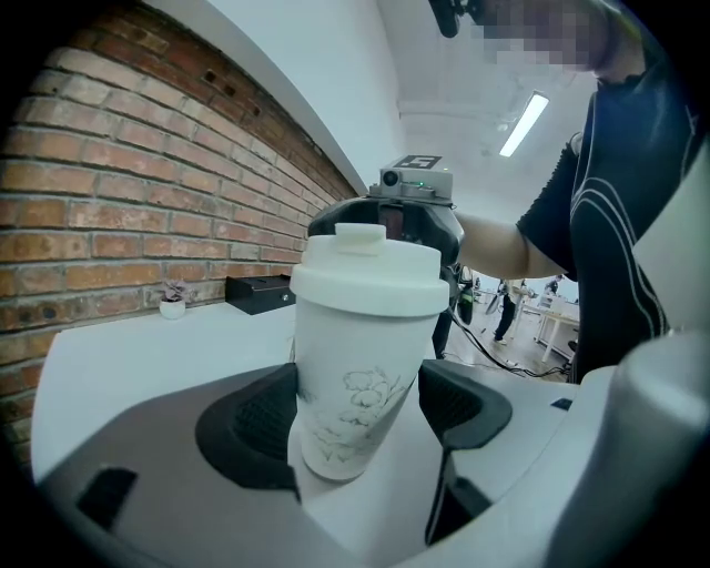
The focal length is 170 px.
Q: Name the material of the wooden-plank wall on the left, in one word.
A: Brick
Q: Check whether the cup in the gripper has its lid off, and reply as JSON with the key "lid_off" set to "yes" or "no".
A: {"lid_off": "no"}
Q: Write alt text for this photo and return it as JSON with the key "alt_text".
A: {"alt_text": "Fisheye view of a gripper around a white lidded cup with a floral line drawing, on a white table beside a brick wall, with a person in a dark top standing nearby."}
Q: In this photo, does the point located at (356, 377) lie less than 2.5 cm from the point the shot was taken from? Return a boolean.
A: False
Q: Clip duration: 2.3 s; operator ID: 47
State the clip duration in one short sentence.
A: The clip duration is 2.3 s.
